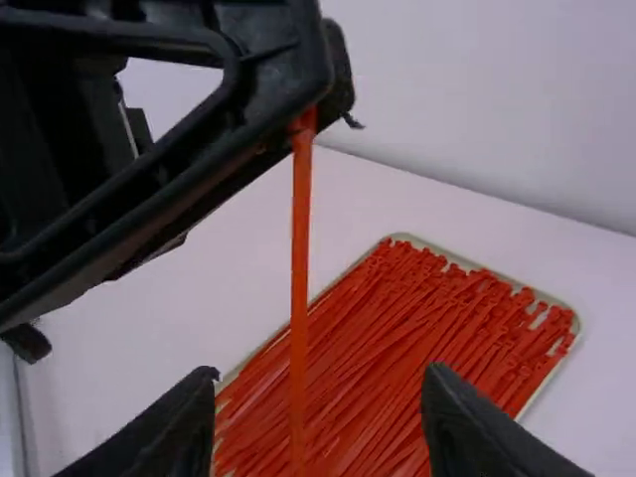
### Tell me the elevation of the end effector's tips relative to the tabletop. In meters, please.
0.277 m.

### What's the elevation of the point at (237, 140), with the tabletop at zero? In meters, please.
0.340 m.

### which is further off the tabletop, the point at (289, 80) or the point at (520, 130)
The point at (289, 80).

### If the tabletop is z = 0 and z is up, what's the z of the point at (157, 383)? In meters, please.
0.000 m.

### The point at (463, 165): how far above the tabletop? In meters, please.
0.017 m.

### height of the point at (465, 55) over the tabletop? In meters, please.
0.181 m.

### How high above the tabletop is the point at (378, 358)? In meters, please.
0.000 m.

